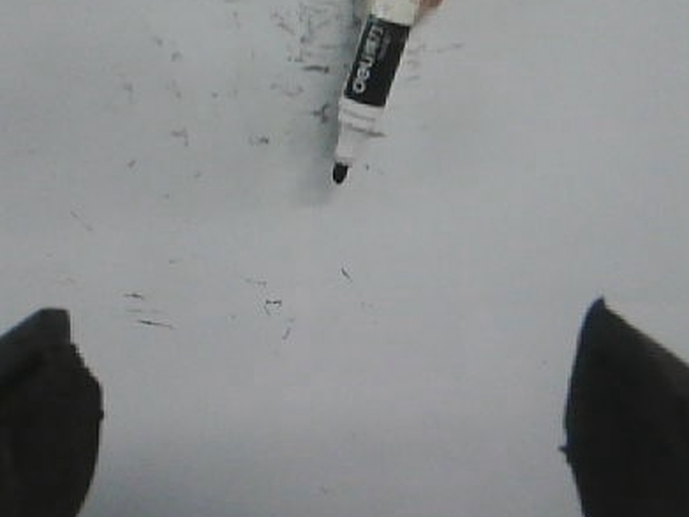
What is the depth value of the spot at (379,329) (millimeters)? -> The camera is 335 millimetres from the spot at (379,329).
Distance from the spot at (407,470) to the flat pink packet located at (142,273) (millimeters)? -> I can't find the flat pink packet in this picture.
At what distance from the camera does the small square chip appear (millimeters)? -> I'd need a view that shows the small square chip, and this one doesn't.
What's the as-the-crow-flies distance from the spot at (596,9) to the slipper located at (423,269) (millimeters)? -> I don't see a slipper.
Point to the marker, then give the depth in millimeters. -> (392,6), 256 millimetres
